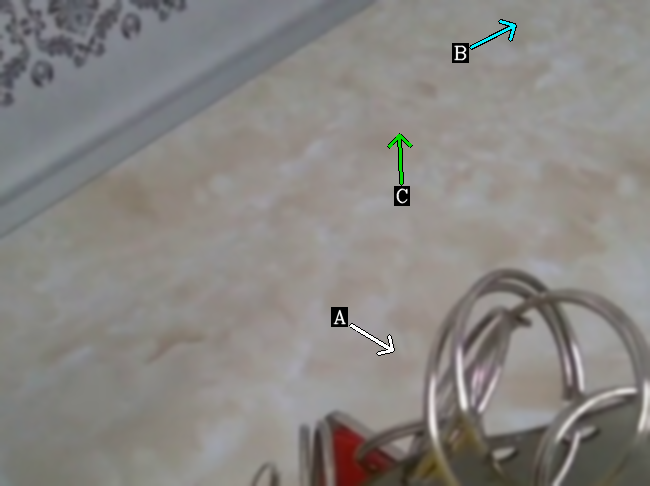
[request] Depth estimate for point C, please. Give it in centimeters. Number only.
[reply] 43.5
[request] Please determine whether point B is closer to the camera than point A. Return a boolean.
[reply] false
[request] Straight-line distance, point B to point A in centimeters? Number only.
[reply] 27.3
